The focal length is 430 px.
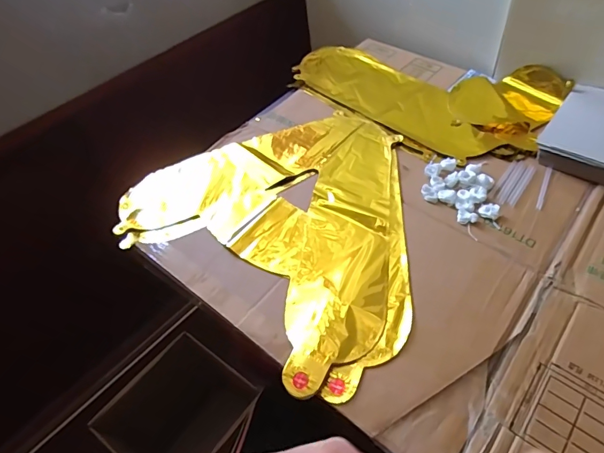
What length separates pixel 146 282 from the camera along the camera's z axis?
1.280 m

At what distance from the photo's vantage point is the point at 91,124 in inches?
36.13

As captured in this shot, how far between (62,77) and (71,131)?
10.2 centimetres

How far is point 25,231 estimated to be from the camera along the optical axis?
93.0cm

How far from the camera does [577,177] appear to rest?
1.771ft

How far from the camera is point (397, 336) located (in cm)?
42.2

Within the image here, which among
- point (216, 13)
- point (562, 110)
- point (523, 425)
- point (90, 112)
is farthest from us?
point (216, 13)

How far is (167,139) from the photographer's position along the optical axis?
1116 millimetres

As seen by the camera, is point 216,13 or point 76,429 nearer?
point 216,13

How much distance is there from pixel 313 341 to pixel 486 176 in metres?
0.314

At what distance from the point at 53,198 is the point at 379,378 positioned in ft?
2.736

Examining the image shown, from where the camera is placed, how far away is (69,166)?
3.045ft

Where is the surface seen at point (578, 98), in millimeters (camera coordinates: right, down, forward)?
(408, -190, 601)

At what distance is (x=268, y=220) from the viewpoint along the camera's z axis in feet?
1.785

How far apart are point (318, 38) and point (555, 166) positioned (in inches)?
27.04

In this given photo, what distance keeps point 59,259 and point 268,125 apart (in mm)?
692

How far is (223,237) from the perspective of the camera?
0.537 metres

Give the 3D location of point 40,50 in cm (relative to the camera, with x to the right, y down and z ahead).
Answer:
(-45.3, -30.7, 77.7)

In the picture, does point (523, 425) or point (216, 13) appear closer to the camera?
point (523, 425)

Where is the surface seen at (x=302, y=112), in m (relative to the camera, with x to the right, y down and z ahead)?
(0.002, -0.187, 0.697)

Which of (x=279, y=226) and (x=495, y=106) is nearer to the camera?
(x=279, y=226)

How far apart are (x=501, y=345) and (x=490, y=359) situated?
19mm

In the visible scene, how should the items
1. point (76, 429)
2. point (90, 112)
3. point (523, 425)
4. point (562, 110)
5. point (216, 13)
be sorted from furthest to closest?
1. point (76, 429)
2. point (216, 13)
3. point (90, 112)
4. point (562, 110)
5. point (523, 425)
